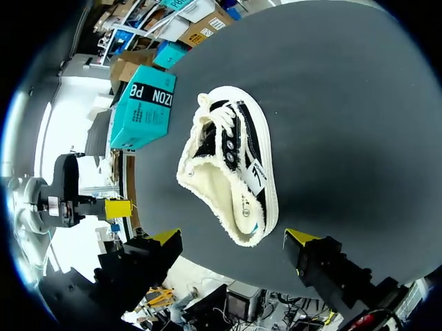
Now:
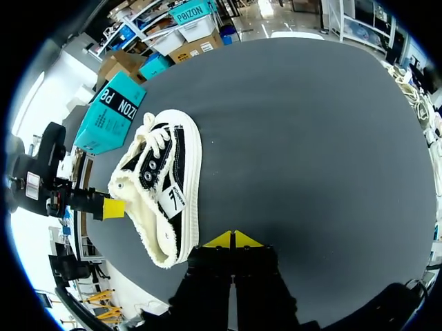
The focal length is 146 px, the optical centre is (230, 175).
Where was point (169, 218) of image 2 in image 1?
[256, 195]
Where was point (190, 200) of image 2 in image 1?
[268, 173]
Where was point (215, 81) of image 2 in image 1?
[253, 52]
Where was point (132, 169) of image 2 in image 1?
[212, 154]
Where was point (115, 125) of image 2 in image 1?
[154, 116]
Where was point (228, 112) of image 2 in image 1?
[281, 81]
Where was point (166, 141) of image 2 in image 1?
[233, 119]
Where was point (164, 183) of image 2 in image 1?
[245, 161]
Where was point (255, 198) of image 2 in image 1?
[329, 163]
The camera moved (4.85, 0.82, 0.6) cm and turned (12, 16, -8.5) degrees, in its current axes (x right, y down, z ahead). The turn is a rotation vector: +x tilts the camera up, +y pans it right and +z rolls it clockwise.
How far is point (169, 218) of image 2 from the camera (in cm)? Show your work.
Match in image 1: (256, 195)
Lens distortion: too large to triangulate
Depth by eye ≈ 16.1 cm
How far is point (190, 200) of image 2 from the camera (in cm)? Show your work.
Match in image 1: (268, 173)
Lens distortion: small
With the camera's turn undone = (268, 173) rotated by (-12, -16, 8.5) degrees = (224, 206)
Parallax in x = 224 - 190 = 34 px
Pixels from centre = 224 - 230 = -6 px
Depth = (focal length · move right - pixels from centre · move ahead) / parallax = (146 · 4.85 - (-6) · 0.6) / 34 = (708.1 - (-3.6)) / 34 = 711.7 / 34 = 20.9 cm
